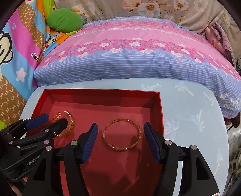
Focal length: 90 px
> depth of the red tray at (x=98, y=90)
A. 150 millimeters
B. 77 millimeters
A
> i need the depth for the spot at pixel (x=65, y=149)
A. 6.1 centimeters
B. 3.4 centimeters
A
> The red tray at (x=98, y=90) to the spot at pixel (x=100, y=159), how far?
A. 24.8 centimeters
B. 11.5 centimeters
B
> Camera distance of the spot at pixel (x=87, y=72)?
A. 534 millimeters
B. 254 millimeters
B
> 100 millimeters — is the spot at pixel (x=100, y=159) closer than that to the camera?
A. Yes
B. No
B
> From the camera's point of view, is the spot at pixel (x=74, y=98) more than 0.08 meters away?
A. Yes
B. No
A
